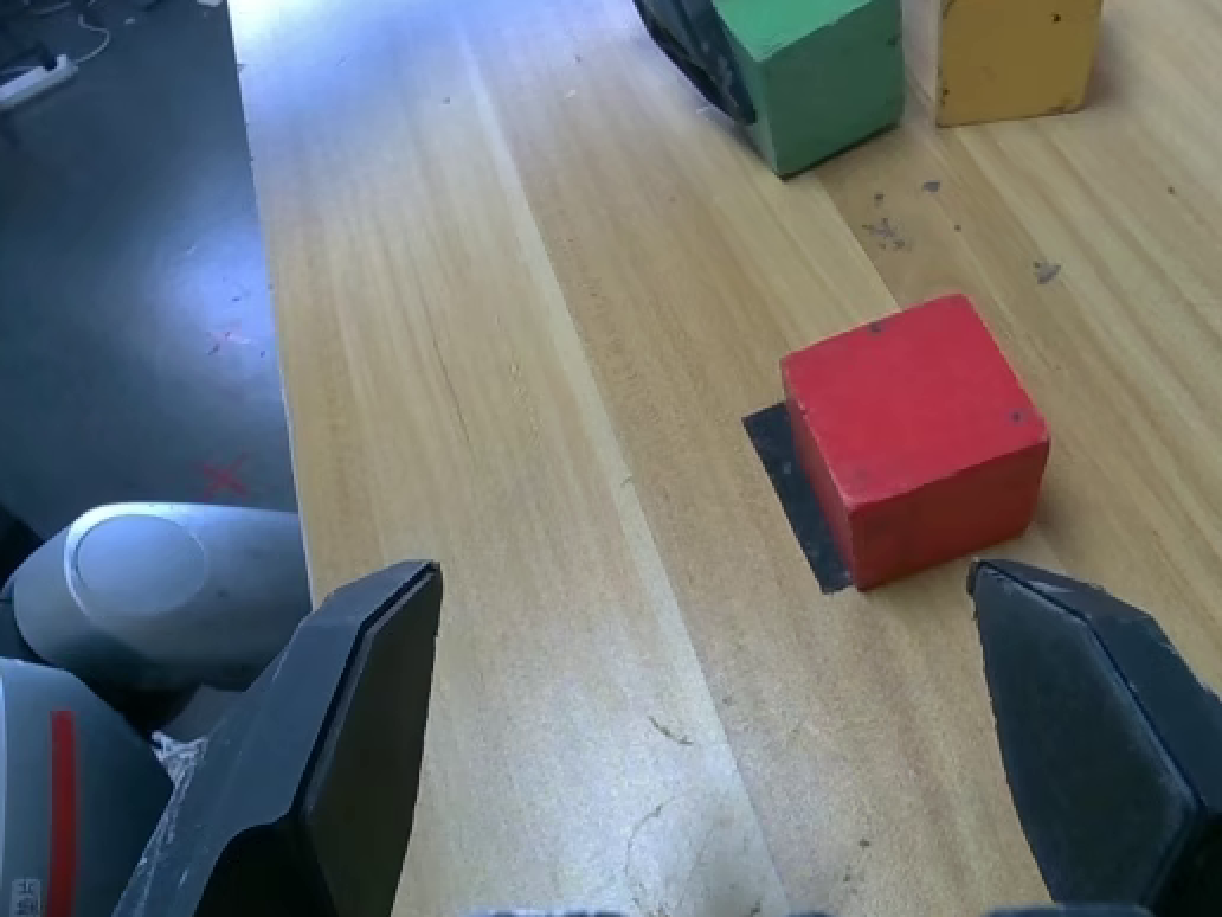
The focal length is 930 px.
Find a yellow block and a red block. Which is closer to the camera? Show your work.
Yellow block: pixel (1017, 48), depth ≈ 24.9 cm
Red block: pixel (922, 441), depth ≈ 18.3 cm
Comparison: 18.3 < 24.9
Answer: red block
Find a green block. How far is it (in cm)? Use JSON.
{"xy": [818, 50], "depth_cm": 24.8}
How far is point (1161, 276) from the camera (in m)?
0.230
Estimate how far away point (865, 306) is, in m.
0.251
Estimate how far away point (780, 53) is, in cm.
24.5
